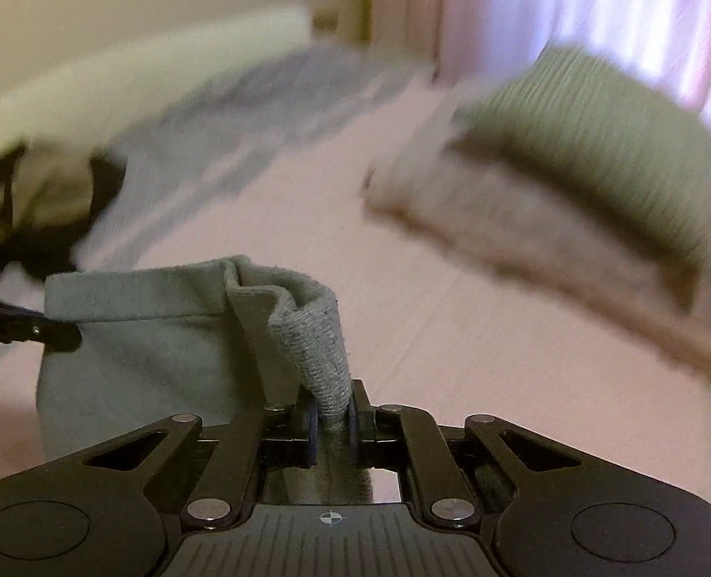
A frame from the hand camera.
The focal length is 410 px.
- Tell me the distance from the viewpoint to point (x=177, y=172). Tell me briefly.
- About 27.4 in.
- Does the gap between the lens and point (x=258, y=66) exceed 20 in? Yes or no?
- Yes.
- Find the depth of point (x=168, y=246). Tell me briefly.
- Around 22.0 in.
